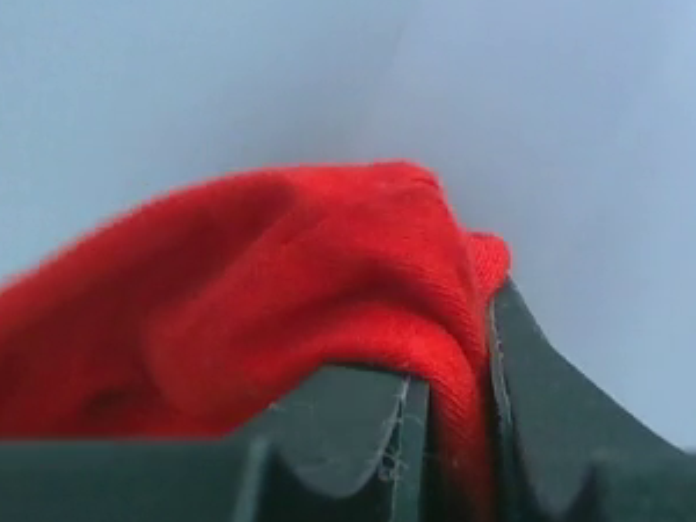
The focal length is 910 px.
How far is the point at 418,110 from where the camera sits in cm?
87.0

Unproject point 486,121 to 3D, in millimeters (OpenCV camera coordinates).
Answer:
(129, -129, 833)

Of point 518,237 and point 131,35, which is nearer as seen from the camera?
point 131,35

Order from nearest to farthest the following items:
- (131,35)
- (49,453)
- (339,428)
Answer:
(49,453), (339,428), (131,35)

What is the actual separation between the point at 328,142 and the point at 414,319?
0.799 m

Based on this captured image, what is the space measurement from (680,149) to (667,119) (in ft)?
0.094

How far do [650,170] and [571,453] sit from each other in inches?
28.76

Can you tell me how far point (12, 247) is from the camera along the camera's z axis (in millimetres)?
706

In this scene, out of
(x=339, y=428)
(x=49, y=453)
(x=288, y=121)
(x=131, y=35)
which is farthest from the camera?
(x=288, y=121)

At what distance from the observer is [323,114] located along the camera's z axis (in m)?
0.861

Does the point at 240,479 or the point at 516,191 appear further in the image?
the point at 516,191

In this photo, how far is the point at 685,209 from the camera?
0.756m

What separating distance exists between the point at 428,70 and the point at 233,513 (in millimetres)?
833

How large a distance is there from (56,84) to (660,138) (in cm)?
47.1

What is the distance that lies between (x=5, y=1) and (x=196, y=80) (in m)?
0.172

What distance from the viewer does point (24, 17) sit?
0.586 meters

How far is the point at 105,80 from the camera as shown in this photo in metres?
0.658

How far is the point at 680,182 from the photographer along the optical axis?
74.8 cm

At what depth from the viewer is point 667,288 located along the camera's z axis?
796mm

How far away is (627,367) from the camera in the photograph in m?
0.849

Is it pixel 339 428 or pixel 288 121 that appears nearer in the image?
pixel 339 428

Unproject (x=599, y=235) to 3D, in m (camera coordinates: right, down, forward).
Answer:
(0.228, -0.023, 0.806)

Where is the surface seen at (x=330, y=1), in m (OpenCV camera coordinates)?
(-0.014, -0.217, 0.752)
